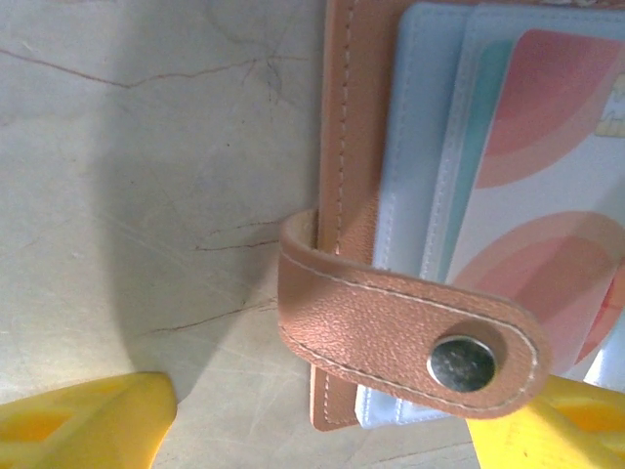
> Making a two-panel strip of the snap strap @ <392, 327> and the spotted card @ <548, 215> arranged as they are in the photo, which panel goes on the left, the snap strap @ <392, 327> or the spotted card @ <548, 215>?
The snap strap.
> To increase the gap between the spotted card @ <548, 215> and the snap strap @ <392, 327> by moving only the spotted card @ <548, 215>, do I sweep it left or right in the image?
Right.
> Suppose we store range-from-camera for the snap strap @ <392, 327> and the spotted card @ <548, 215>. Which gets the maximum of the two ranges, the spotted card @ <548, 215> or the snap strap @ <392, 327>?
The spotted card.
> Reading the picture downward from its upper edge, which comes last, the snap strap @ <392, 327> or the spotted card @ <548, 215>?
The snap strap.
